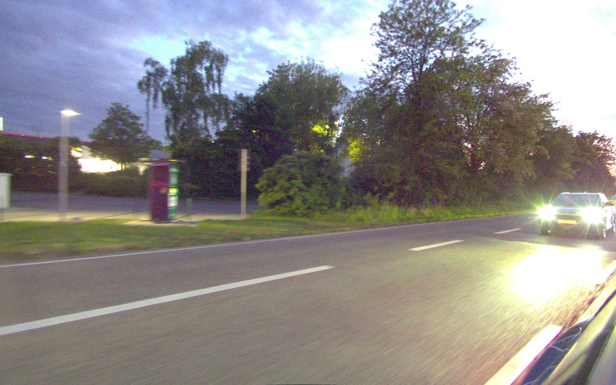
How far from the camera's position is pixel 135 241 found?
8362 mm

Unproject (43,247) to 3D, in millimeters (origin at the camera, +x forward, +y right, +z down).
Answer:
(6969, -5831, 1176)

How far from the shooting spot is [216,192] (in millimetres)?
28704

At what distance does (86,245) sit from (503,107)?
31.3 m

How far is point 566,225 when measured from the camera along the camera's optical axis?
1171 centimetres

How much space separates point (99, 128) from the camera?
129ft

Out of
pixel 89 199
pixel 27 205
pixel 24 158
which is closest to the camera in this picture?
pixel 27 205

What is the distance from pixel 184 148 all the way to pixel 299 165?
14.8 metres

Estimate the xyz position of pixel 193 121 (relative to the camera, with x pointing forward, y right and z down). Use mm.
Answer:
(30869, -11210, -6678)

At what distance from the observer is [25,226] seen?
9876 millimetres

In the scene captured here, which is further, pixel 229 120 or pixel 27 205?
pixel 229 120

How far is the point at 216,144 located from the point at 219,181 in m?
3.43

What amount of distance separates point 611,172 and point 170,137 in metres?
97.1

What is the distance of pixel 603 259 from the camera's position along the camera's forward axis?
24.2ft

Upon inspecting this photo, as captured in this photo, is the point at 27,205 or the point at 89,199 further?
the point at 89,199

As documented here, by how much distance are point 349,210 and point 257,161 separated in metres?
13.1

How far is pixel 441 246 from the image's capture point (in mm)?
8914

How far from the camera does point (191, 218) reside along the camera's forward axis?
46.3ft

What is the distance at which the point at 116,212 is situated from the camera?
16.6m

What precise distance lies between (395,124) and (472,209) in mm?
8797

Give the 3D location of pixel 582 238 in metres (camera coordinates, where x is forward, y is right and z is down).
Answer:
(10.87, 9.23, 1.49)

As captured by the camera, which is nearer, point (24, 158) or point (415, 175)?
point (415, 175)

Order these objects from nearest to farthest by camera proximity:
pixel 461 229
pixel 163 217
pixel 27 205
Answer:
1. pixel 163 217
2. pixel 461 229
3. pixel 27 205
